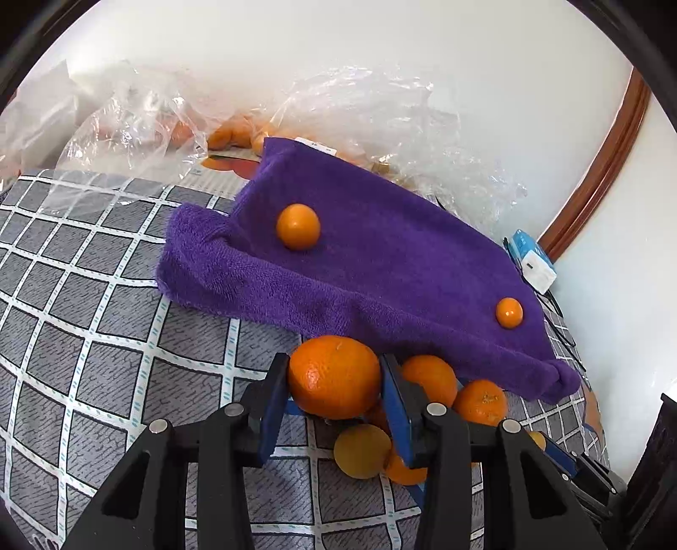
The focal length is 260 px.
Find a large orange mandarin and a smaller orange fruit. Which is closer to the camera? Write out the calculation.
Large orange mandarin: pixel (334, 373), depth ≈ 9.9 cm
Smaller orange fruit: pixel (297, 228), depth ≈ 17.2 cm
Depths: 9.9 < 17.2
Answer: large orange mandarin
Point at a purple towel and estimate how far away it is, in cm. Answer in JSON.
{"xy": [396, 276], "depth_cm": 21.9}
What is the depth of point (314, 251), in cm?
19.6
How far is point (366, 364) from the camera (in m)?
0.10
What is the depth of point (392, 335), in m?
0.14
